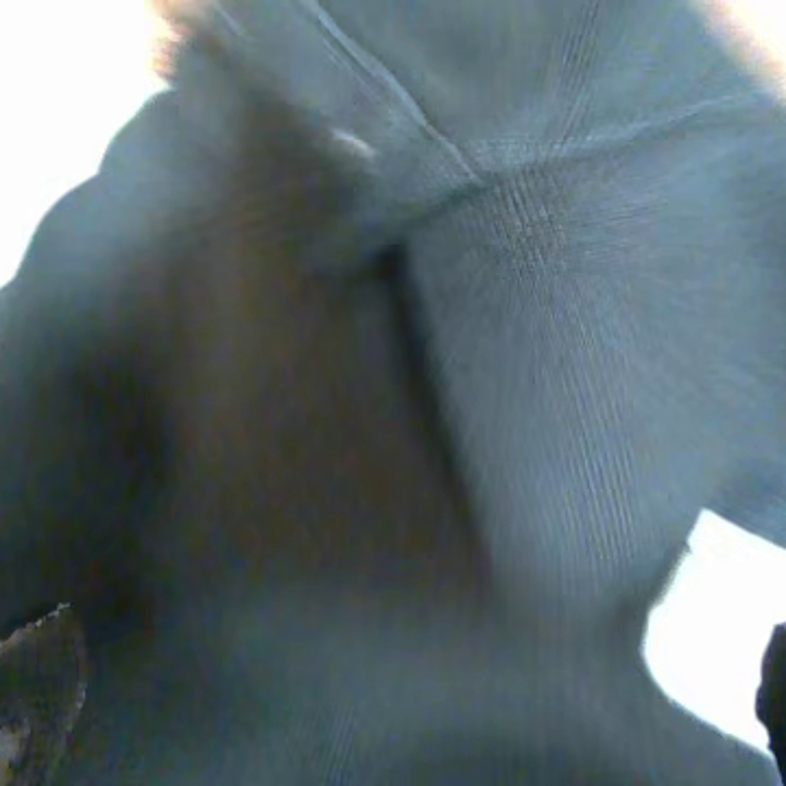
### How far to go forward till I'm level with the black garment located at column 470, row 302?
15.4 cm or so.

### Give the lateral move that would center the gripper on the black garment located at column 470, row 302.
For the black garment located at column 470, row 302: 1.5 cm right.

